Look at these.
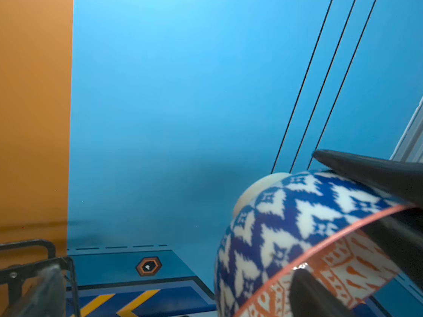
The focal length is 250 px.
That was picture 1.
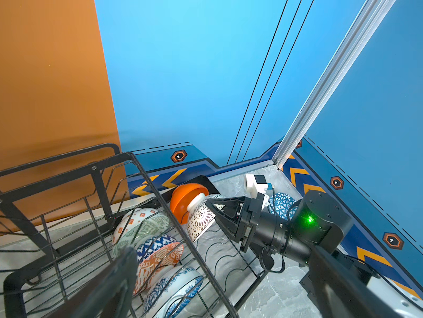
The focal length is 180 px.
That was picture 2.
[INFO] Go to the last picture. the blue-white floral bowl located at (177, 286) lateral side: Left.
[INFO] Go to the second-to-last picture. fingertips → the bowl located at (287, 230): 4.7 cm.
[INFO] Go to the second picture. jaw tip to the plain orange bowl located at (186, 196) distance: 34.6 cm.
